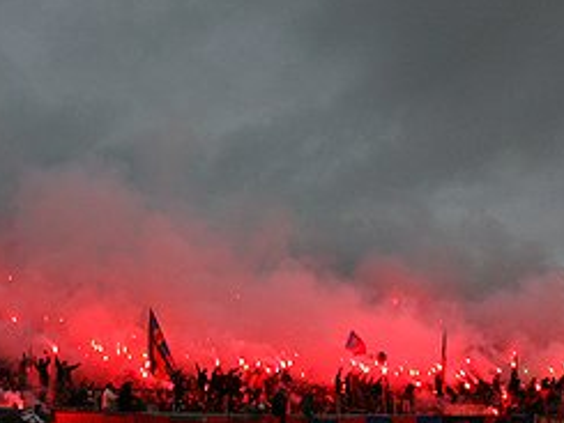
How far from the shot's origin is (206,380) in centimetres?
3364

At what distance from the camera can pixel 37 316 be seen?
3436 cm

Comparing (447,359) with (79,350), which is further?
(447,359)

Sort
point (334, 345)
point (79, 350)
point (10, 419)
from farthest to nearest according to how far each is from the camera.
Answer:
point (334, 345), point (79, 350), point (10, 419)

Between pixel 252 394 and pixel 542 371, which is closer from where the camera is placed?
pixel 252 394

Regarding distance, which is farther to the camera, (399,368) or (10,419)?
(399,368)

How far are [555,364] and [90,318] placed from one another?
25.4 meters

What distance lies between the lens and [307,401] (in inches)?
1251

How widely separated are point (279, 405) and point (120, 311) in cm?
936

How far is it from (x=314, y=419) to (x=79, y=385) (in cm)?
897

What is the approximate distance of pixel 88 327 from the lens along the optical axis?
35.7 m

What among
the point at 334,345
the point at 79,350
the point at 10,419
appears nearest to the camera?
the point at 10,419

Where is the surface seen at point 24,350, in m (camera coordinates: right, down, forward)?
(-8.36, 4.51, 32.29)

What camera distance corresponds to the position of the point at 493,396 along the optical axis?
141 feet

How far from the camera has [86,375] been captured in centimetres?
3552

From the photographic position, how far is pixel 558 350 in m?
51.8

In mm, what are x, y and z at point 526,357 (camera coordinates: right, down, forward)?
(12183, 7340, 50966)

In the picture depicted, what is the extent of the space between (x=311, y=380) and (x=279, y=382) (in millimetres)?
3778

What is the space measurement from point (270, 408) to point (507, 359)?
20.1 metres

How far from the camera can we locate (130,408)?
25.8 metres

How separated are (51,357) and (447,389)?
20.2 metres

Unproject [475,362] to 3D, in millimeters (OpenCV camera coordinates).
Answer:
(9118, 7146, 48014)

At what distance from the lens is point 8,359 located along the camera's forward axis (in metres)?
32.0
